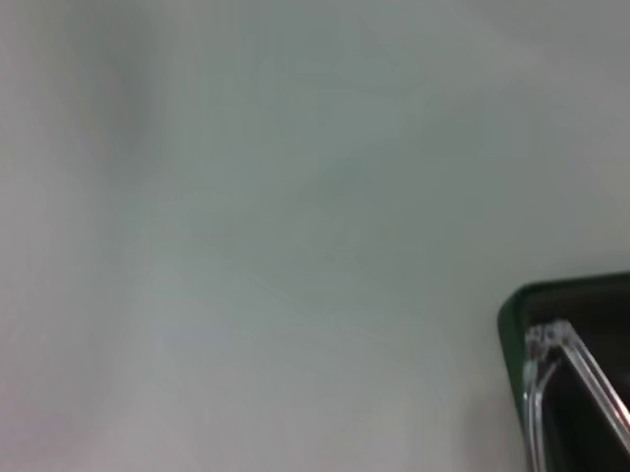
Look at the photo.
Is it the surface at x=545, y=374 or the surface at x=320, y=190 that's farther from the camera? Return JSON. -> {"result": "surface at x=320, y=190"}
Is the gap between the camera and the surface at x=587, y=394 smaller than 0.53 m? Return JSON. -> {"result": true}
Along the viewing direction, how far away is the surface at x=303, y=273 (m)? A rough figure will do. Return JSON. -> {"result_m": 0.25}
i need the depth for the surface at x=20, y=205
(Unit: m) A rough figure will do. Return JSON. -> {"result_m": 0.25}
What's the z-distance of the surface at x=316, y=328 from the camera (m)? A rough figure will do. Return JSON. -> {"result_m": 0.24}
How far back from the lens is the surface at x=380, y=375 (m)? A rough figure will do. Return JSON. -> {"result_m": 0.24}
If I drew a straight line from the surface at x=380, y=375 to the surface at x=587, y=394, how long would it be (m)? A rough figure will do. Return JSON. -> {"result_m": 0.06}
